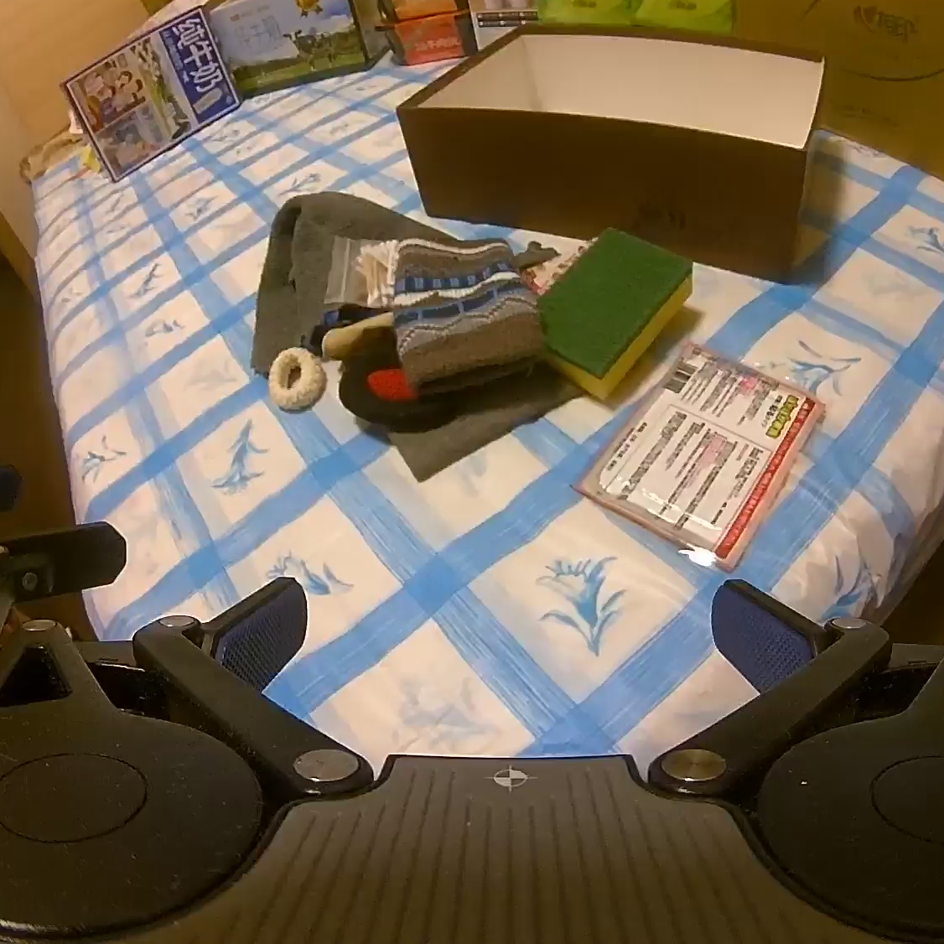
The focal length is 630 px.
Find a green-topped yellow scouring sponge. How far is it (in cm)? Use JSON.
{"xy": [616, 312], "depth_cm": 39.3}
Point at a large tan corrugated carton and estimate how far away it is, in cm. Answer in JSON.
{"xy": [914, 23], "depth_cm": 41.1}
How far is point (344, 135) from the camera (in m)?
0.761
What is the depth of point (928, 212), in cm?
47.7
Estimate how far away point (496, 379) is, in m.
0.410
